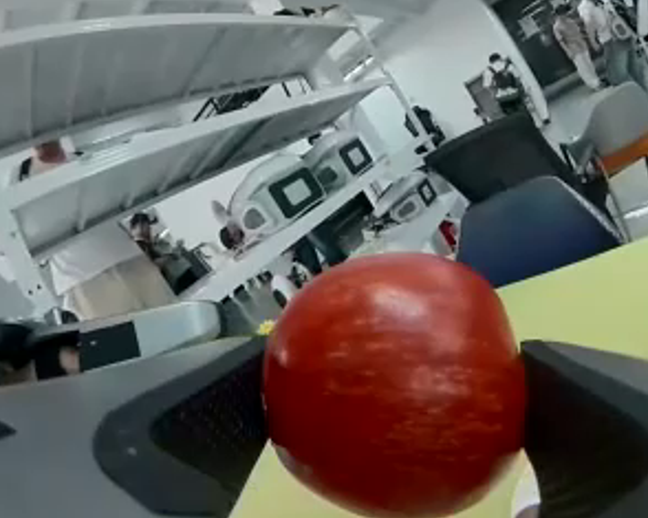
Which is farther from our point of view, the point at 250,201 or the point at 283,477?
the point at 250,201

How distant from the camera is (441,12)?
3.854 metres

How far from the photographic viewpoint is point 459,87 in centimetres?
441.0

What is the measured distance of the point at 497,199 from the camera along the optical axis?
786 mm

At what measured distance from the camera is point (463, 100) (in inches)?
177.05

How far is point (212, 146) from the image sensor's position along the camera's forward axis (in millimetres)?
1227

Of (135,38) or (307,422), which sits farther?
(135,38)

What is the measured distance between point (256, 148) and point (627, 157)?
6.019ft

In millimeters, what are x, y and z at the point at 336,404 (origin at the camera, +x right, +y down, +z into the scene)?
(2, 33, 75)

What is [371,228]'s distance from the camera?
7.054ft

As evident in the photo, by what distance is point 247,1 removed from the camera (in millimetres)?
2103

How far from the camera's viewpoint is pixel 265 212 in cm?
119.9

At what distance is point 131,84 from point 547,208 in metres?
1.564

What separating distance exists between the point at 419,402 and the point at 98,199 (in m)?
1.217

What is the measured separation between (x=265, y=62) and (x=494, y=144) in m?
1.390

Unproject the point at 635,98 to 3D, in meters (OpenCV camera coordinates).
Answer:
(1.323, -0.633, 0.915)

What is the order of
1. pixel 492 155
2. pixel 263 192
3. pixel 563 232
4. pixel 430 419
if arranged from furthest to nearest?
pixel 263 192 > pixel 492 155 > pixel 563 232 > pixel 430 419

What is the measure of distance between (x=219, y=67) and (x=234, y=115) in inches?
26.36

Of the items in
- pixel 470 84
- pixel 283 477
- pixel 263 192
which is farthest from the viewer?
pixel 470 84

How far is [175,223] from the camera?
5.892 meters

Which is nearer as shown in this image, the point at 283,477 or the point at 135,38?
the point at 283,477

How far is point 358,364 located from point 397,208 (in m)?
1.899

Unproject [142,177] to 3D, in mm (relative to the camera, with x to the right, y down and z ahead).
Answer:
(-619, -248, 1065)
